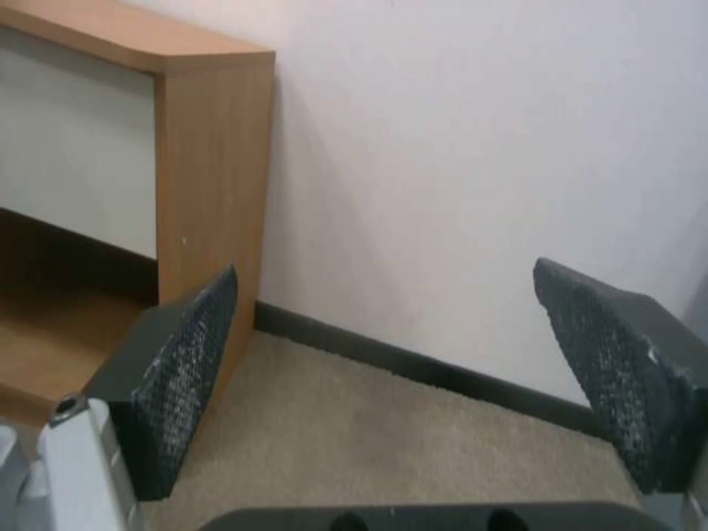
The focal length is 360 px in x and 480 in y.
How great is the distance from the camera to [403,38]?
0.62 m

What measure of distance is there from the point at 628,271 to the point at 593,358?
0.78 m

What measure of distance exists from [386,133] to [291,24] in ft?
0.72

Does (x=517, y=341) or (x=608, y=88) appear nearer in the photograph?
(x=608, y=88)

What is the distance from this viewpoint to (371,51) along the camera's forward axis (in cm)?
62.5

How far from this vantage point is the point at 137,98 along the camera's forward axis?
346mm

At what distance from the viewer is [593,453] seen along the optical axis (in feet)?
2.58

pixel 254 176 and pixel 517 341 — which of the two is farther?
pixel 517 341

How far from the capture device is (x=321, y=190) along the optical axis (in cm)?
71.1

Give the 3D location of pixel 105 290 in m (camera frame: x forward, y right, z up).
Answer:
(0.681, -0.481, -0.039)

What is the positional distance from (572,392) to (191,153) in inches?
33.53

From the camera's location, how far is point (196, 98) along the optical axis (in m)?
0.40

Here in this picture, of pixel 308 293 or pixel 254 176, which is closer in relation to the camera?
pixel 254 176

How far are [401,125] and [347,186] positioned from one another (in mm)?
135

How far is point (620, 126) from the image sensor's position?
0.63 metres

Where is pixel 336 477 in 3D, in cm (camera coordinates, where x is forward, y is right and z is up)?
(60.3, -3.2, -27.1)

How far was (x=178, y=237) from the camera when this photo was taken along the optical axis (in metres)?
0.42

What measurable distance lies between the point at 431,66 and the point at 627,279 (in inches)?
20.01

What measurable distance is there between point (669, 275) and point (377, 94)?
2.096 feet

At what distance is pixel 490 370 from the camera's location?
0.81 meters

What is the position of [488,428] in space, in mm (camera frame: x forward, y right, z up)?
(772, 289, -268)
